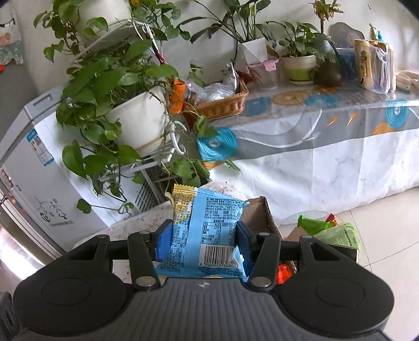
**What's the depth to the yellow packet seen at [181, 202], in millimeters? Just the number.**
143

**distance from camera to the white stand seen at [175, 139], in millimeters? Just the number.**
461

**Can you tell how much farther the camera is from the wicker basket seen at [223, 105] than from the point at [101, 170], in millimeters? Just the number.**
98

